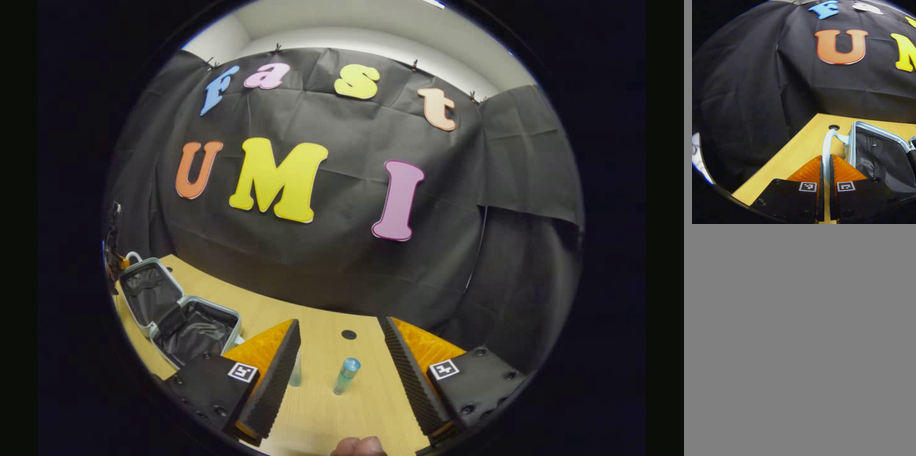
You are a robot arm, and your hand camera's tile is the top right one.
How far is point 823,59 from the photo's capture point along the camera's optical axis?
449 millimetres

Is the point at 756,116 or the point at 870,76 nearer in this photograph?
the point at 870,76

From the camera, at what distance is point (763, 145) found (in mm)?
596

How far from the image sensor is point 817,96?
1.773ft

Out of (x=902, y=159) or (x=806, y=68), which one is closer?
(x=902, y=159)

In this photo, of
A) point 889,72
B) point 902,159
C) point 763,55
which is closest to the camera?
point 902,159

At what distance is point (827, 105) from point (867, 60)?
35.3 centimetres

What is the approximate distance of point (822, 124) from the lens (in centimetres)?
46.2

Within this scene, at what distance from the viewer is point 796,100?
23.65 inches

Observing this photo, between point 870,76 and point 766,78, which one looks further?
point 766,78

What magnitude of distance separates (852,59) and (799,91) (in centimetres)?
36.2

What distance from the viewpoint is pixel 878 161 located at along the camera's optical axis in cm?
17.1

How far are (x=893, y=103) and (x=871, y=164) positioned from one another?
398 millimetres

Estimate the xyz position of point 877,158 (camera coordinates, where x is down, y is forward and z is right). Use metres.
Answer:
(0.145, 0.179, 0.185)

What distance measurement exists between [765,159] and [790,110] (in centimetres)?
46.1

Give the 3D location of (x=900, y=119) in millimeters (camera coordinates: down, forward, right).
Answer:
(49, 348, 525)

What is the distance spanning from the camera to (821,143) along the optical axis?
0.333 m

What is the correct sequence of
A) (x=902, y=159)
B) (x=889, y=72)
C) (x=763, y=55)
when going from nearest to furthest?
(x=902, y=159) → (x=889, y=72) → (x=763, y=55)

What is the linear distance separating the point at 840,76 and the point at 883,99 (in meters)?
0.261

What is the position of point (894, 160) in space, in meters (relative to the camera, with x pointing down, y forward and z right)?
(0.155, 0.150, 0.233)

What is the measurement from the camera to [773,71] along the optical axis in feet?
1.743

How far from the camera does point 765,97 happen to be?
21.30 inches

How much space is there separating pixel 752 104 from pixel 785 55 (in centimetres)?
37.4
